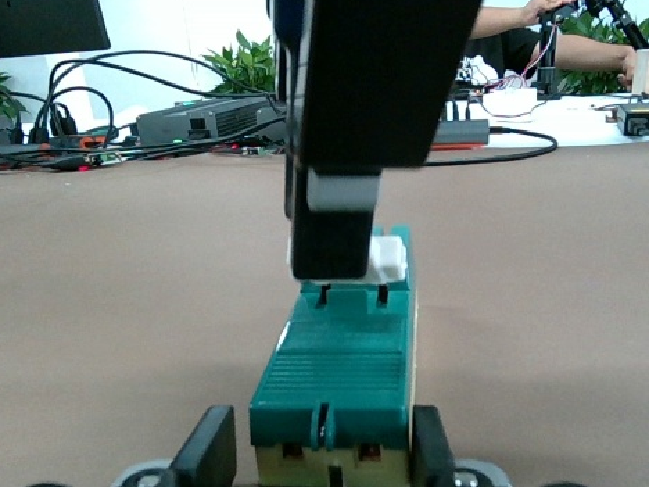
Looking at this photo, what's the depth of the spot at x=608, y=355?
20.2 centimeters

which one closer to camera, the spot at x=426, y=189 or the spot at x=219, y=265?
the spot at x=219, y=265

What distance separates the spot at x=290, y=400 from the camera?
14.6 centimeters

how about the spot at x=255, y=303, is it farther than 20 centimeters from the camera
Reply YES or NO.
YES

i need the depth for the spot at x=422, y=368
20.7 centimeters

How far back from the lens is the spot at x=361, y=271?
15.7 centimeters

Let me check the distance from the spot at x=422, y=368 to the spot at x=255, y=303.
10.4 centimeters

